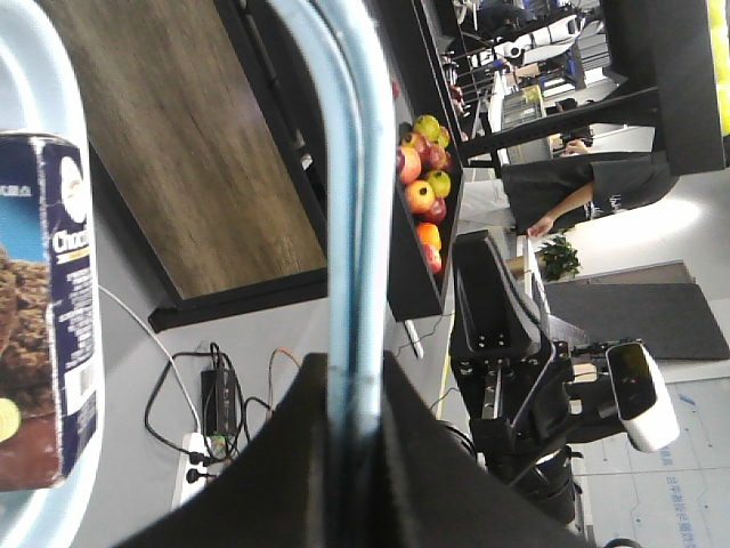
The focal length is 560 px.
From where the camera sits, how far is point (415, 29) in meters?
1.47

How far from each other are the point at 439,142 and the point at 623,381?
3.928ft

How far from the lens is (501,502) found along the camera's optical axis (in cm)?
6.7

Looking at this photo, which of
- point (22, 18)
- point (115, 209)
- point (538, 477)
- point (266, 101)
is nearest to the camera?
point (22, 18)

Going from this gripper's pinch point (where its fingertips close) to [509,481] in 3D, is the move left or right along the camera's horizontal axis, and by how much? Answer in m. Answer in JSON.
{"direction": "right", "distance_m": 0.105}

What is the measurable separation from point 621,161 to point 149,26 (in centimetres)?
188.5

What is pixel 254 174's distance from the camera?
3.761 feet

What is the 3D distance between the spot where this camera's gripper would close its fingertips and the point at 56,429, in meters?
0.14

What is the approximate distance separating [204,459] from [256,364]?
39.7 cm

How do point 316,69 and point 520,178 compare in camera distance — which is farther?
point 520,178

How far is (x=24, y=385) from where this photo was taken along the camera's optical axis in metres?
0.22

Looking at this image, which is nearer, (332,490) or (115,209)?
(332,490)

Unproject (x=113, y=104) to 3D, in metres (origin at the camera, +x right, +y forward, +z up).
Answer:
(-0.480, 1.146, 0.293)

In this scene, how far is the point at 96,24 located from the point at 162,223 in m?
0.42

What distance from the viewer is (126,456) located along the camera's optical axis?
127.2 centimetres

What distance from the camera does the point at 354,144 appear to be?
0.283 feet

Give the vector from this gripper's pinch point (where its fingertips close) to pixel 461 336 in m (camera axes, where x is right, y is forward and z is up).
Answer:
(0.075, 0.267, -0.030)

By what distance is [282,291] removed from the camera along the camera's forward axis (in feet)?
4.21

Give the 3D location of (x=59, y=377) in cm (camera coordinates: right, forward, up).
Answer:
(-10.7, 20.8, -4.7)

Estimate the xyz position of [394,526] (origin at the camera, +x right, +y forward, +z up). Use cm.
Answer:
(0.5, 6.6, -3.2)

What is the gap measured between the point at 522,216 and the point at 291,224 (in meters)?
1.56

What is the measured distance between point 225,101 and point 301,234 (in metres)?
0.31

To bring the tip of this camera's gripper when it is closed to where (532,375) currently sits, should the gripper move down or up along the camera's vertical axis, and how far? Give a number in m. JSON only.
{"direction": "down", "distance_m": 0.055}

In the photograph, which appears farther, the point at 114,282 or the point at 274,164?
the point at 114,282

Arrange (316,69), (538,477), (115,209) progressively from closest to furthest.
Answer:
(316,69) → (538,477) → (115,209)

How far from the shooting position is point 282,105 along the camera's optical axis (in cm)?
108.2

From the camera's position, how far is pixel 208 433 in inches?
59.49
